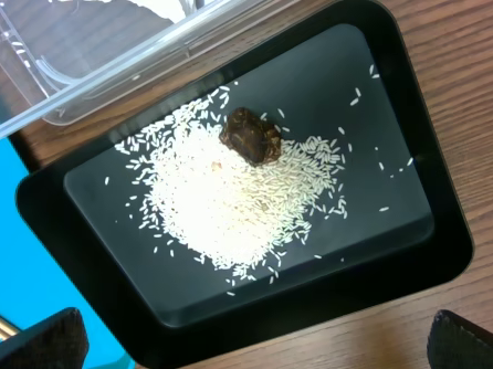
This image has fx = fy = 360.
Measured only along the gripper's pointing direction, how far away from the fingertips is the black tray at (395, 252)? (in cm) Approximately 16.2 cm
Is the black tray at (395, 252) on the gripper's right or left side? Right
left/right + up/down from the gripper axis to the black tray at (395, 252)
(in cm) 10.6 cm right, 8.2 cm down
